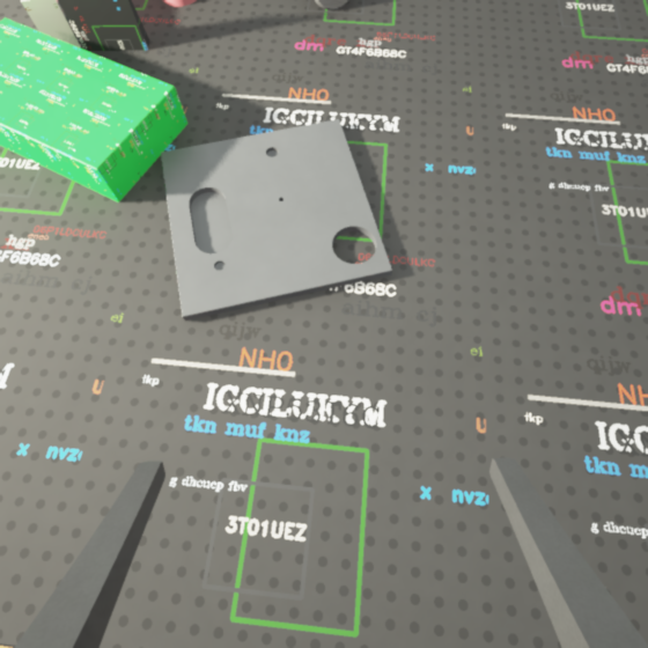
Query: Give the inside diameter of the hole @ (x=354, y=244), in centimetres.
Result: 4
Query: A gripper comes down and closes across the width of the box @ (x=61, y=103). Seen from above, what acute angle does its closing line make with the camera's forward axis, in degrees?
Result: 28
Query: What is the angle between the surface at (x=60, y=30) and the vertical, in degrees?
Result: 0
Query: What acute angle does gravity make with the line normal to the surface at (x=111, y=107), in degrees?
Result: 0
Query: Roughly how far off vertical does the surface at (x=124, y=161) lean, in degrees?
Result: 0
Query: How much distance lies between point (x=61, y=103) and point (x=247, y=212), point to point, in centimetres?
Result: 20
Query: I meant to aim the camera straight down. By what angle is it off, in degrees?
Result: 23
